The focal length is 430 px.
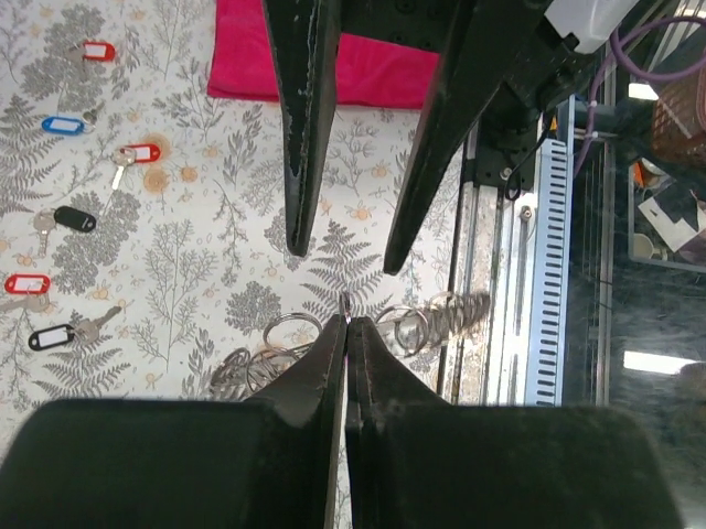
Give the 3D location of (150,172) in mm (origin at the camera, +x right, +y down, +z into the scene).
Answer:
(-242, -115, 502)

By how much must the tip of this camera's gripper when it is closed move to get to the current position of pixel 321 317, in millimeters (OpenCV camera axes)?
(-34, 34, 323)

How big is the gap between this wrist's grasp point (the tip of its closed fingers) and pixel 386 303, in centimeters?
33.1

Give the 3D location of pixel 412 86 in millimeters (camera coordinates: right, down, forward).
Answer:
(68, -223, 518)

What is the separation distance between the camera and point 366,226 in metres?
0.495

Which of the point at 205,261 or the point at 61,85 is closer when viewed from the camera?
the point at 205,261

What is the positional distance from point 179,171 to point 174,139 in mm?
42

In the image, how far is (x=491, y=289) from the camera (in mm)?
484

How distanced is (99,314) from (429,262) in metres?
0.369

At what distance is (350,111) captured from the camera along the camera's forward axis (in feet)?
1.726

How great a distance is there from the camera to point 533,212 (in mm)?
504

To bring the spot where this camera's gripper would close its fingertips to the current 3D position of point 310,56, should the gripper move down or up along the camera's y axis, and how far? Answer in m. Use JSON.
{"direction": "up", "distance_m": 0.067}

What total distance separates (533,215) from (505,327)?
13.9 centimetres

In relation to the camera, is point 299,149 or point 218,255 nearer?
point 299,149

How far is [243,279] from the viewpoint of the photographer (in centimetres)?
47.8

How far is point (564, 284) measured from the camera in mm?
487

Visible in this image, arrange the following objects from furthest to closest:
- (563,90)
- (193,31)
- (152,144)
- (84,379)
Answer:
(193,31) > (152,144) > (84,379) > (563,90)

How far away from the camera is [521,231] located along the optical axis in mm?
501

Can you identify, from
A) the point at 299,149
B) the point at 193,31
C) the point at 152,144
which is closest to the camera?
the point at 299,149

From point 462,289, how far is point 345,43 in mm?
333

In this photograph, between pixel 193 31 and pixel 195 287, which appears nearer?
pixel 195 287

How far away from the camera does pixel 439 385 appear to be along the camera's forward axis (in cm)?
46.1

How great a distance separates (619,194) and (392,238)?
56.4cm

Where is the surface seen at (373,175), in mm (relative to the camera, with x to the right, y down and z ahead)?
(21, -112, 509)

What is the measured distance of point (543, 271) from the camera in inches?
19.27

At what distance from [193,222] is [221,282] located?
3.12 inches

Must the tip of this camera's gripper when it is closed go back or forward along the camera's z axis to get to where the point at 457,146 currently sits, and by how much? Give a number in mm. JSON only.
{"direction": "back", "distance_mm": 43}
